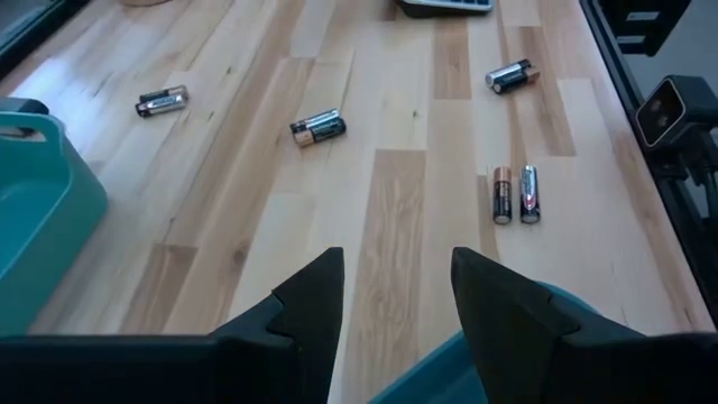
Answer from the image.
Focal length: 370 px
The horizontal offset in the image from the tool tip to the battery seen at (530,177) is 5 inches right.
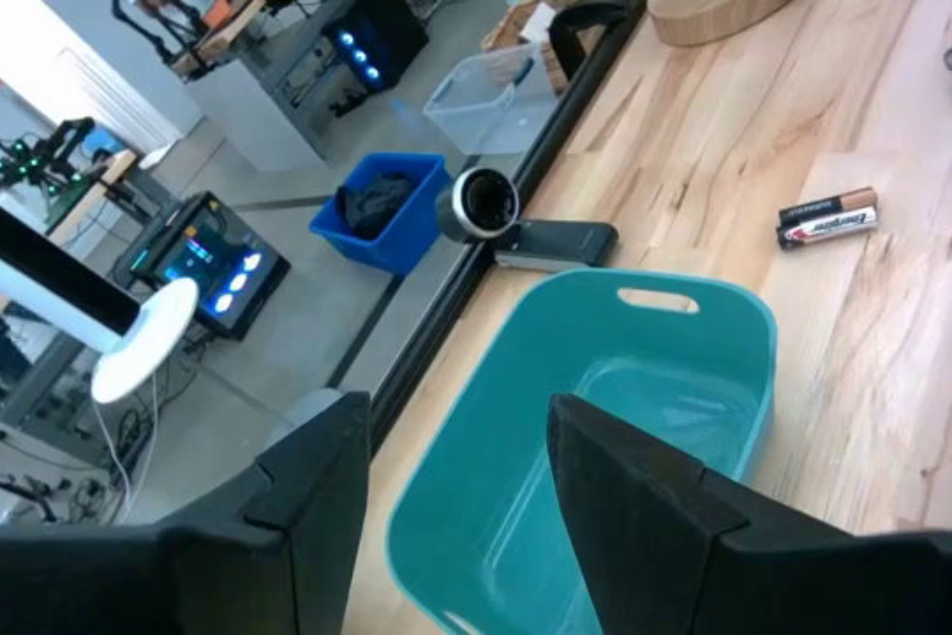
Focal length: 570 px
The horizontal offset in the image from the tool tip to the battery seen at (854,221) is 10 inches right.
